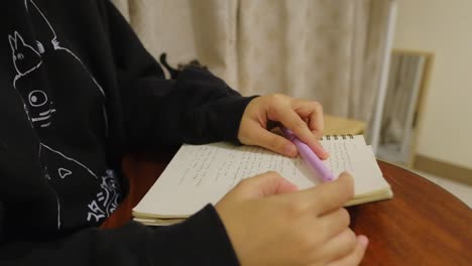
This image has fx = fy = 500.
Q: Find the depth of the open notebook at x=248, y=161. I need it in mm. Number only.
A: 590
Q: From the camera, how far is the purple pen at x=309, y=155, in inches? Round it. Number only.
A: 22
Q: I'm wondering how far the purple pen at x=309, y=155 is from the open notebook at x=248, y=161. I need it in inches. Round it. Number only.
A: 3
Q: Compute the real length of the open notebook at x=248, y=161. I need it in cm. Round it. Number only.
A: 27
